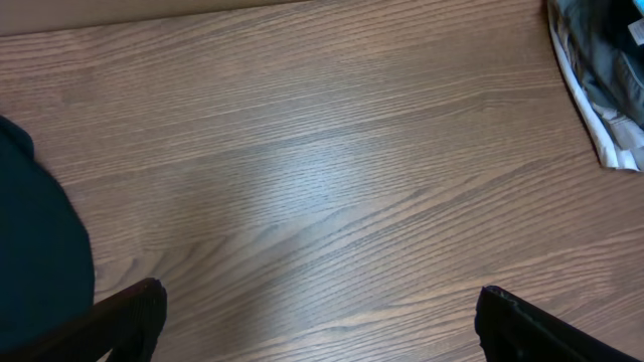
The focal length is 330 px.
tool tip to the black garment near (45, 252) ... 0.35 m.
